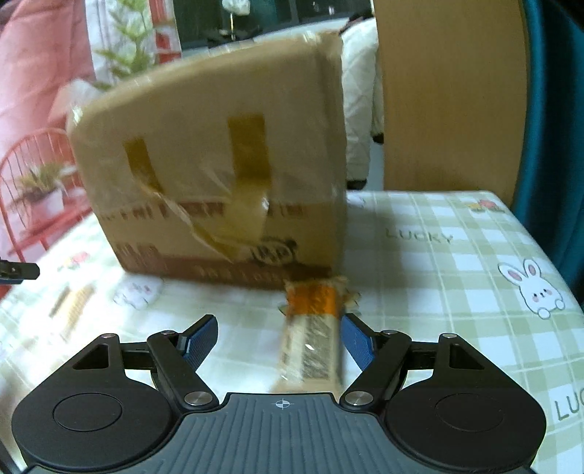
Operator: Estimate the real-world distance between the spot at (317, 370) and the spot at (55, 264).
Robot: approx 21 inches
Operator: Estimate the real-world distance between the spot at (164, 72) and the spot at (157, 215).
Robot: approx 6 inches
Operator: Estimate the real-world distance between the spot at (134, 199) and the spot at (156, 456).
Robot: approx 10 inches
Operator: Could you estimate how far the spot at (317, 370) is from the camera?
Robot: It's about 7 inches away.
